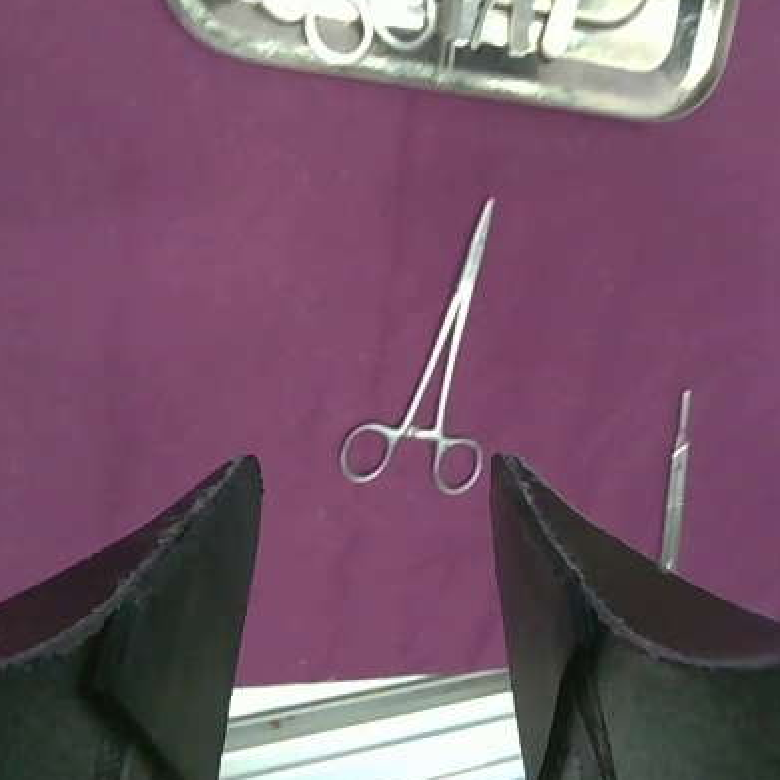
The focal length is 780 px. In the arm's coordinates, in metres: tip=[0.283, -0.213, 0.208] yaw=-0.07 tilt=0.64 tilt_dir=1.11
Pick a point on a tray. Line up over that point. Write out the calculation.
Tray: at (707, 30)
Where the gripper would land: (265, 281)
Gap right in the image ≈ 0.203 m
Gap up in the image ≈ 0.109 m
Image right, in the arm's axes = (cos(yaw), sin(yaw)) = (cos(-0.07), sin(-0.07)) = (0.998, -0.070)
Image up, in the arm's axes = (-sin(yaw), cos(yaw)) = (0.070, 0.998)
Move = gap right × image right + gap up × image up = 0.203 × (0.998, -0.070) + 0.109 × (0.070, 0.998) = (0.210, 0.095) m
Goal = tip + move = (0.283, -0.213) + (0.210, 0.095) = (0.493, -0.118) m
Length of the move = √(0.210² + 0.095²) = 0.230 m
Lined up before the move (within 0.02 m)? 0.230 ≥ 0.02, so no
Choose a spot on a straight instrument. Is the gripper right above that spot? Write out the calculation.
Straight instrument: at (677, 479)
Where the gripper would land: (265, 281)
Gap right in the image ≈ 0.215 m
Gap up in the image ≈ -0.118 m
Image right, in the arm's axes = (cos(yaw), sin(yaw)) = (cos(-0.07), sin(-0.07)) = (0.998, -0.070)
Image up, in the arm's axes = (-sin(yaw), cos(yaw)) = (0.070, 0.998)
Move = gap right × image right + gap up × image up = 0.215 × (0.998, -0.070) + (-0.118) × (0.070, 0.998) = (0.206, -0.133) m
Goal = tip + move = (0.283, -0.213) + (0.206, -0.133) = (0.489, -0.346) m
Length of the move = √(0.206² + (-0.133)²) = 0.245 m
Lined up (within 0.02 m)? 0.245 ≥ 0.02, so no
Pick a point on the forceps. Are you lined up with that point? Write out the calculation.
Forceps: at (427, 380)
Where the gripper would land: (265, 281)
Gap right in the image ≈ 0.072 m
Gap up in the image ≈ -0.049 m
Image right, in the arm's axes = (cos(yaw), sin(yaw)) = (cos(-0.07), sin(-0.07)) = (0.998, -0.070)
Image up, in the arm's axes = (-sin(yaw), cos(yaw)) = (0.070, 0.998)
Move = gap right × image right + gap up × image up = 0.072 × (0.998, -0.070) + (-0.049) × (0.070, 0.998) = (0.068, -0.054) m
Goal = tip + move = (0.283, -0.213) + (0.068, -0.054) = (0.351, -0.267) m
Length of the move = √(0.068² + (-0.054)²) = 0.087 m
Lined up (within 0.02 m)? 0.087 ≥ 0.02, so no
